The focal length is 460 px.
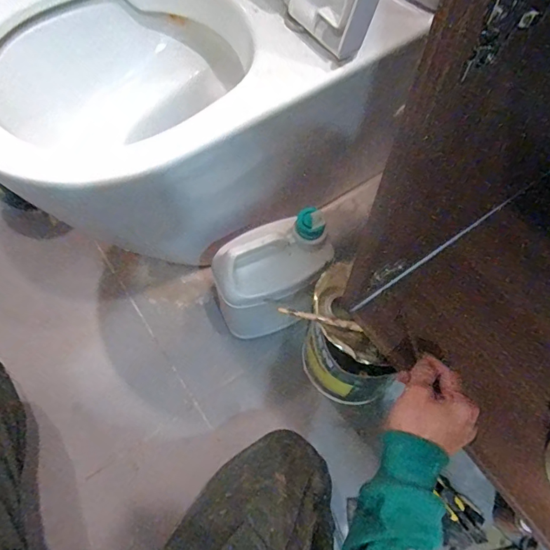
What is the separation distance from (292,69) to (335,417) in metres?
0.50

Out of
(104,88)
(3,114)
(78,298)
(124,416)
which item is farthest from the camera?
(78,298)

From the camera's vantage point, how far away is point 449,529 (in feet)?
2.12

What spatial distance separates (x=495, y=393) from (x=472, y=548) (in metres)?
0.22

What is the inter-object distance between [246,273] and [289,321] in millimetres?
184

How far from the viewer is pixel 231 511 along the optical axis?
0.51 m

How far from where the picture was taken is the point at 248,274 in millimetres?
626

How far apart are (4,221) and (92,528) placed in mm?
565

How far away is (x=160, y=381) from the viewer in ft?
2.49

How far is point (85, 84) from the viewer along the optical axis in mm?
621

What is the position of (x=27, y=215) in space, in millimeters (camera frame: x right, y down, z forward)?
(-468, -113, 859)

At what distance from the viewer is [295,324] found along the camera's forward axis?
0.77 meters

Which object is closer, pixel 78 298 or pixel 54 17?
pixel 54 17

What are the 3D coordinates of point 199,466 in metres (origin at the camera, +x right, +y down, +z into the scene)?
(-0.116, 0.295, 0.702)

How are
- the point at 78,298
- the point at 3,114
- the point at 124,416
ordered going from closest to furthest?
the point at 3,114 → the point at 124,416 → the point at 78,298

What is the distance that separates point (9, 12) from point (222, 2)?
261 mm

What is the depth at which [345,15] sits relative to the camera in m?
0.47

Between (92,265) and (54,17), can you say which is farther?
(92,265)

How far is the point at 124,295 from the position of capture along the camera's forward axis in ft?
2.67

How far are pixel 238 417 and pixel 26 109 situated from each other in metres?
0.53

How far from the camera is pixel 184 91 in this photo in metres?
0.71

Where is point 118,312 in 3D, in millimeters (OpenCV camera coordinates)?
(-277, 66, 804)

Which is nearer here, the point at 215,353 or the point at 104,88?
the point at 104,88
